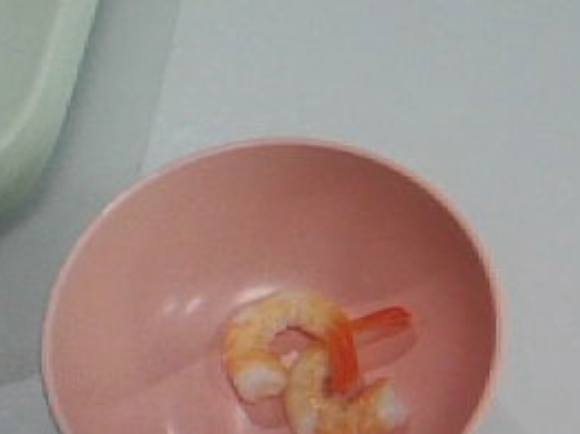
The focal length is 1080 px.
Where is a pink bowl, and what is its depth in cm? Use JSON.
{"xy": [239, 223], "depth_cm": 36.5}
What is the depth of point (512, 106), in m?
0.432
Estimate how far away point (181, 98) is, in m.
0.436
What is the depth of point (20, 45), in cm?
37.4
